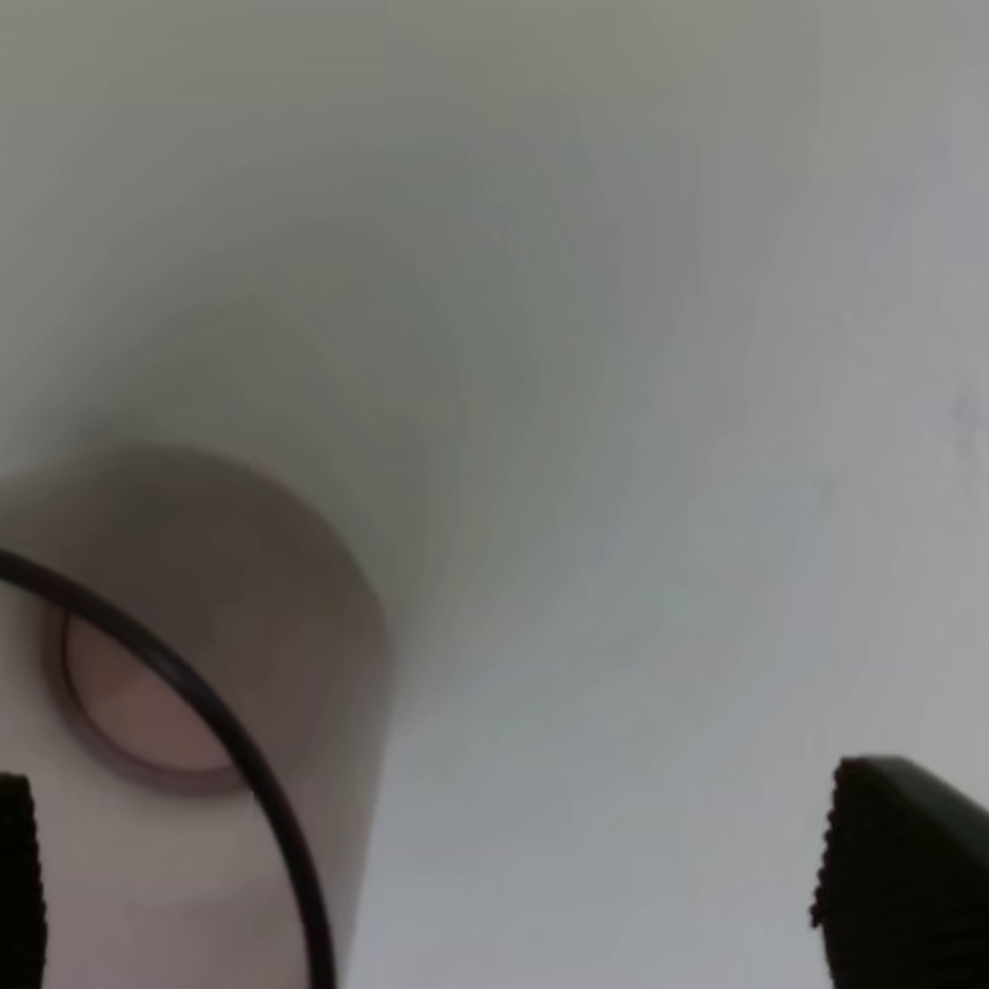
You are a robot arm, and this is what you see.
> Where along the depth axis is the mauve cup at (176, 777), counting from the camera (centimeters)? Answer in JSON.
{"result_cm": 19.7}
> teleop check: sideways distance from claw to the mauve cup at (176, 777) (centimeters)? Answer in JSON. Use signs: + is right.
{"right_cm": -3.8}
